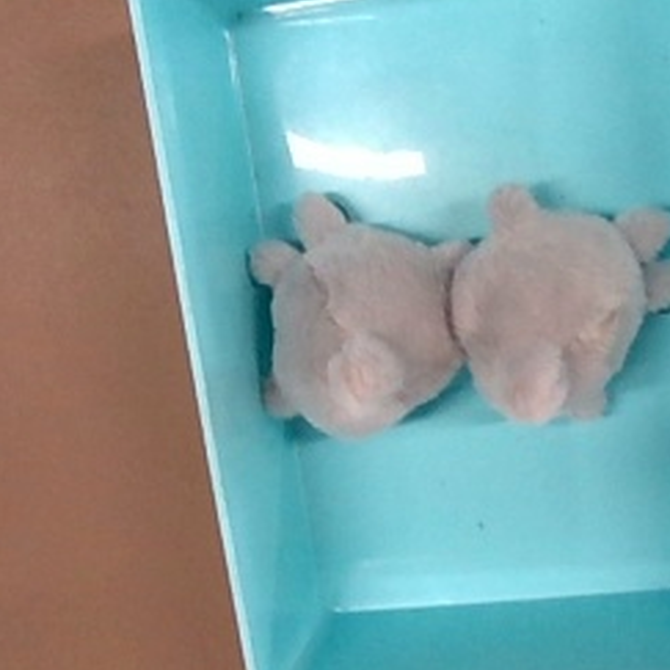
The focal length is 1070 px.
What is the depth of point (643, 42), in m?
0.476
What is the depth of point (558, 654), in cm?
49.7
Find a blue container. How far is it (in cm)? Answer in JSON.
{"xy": [583, 39], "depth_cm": 47.8}
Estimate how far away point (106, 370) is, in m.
0.540
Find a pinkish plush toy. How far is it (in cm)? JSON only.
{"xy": [552, 293], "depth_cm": 44.0}
